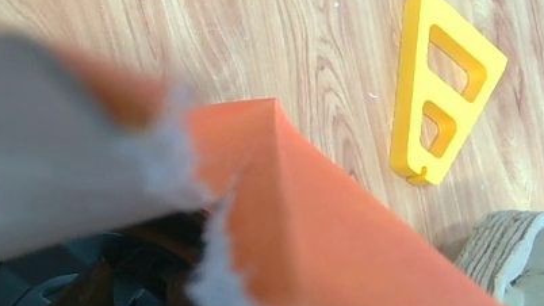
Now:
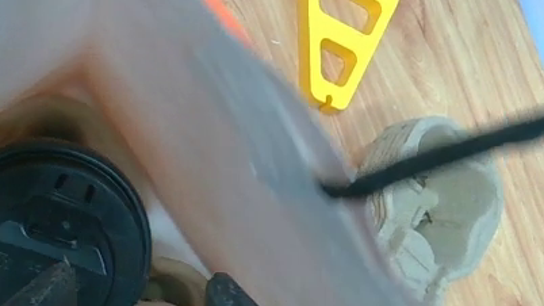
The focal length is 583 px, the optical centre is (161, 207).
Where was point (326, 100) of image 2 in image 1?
[421, 172]
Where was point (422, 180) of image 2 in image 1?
[514, 279]
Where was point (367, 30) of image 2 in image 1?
[470, 97]
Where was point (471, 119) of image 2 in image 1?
out of view
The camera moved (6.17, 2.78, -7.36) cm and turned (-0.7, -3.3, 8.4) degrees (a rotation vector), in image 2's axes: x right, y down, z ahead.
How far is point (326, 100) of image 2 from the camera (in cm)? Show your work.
In image 1: (421, 172)
Lens distortion: small
With the camera's turn undone = (421, 172) rotated by (0.7, 3.3, -8.4) degrees = (454, 123)
Parallax in x = 454 - 326 = 128 px
Pixels from centre = 454 - 161 = 293 px
Depth = (focal length × move right - pixels from centre × move ahead) / parallax = (583 × 6.17 - 293 × (-7.36)) / 128 = (3597.11 - (-2156.48)) / 128 = 5753.59 / 128 = 44.9 cm
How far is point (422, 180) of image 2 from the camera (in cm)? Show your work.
In image 1: (514, 279)
Lens distortion: small
With the camera's turn undone = (514, 279) rotated by (0.7, 3.3, -8.4) degrees = (568, 218)
Parallax in x = 568 - 422 = 146 px
Pixels from centre = 568 - 161 = 407 px
Depth = (focal length × move right - pixels from centre × move ahead) / parallax = (583 × 6.17 - 407 × (-7.36)) / 146 = (3597.11 - (-2995.52)) / 146 = 6592.63 / 146 = 45.2 cm
